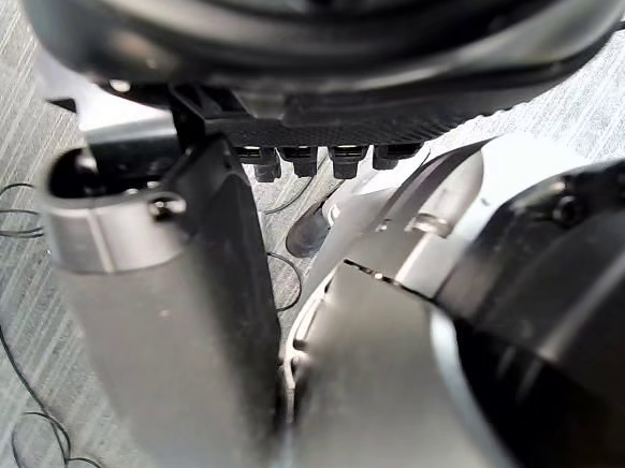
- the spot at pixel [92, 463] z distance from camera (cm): 70.1
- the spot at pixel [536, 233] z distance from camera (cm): 6.6
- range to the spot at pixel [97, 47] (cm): 4.2
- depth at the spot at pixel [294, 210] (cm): 61.8
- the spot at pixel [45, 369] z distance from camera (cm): 69.9
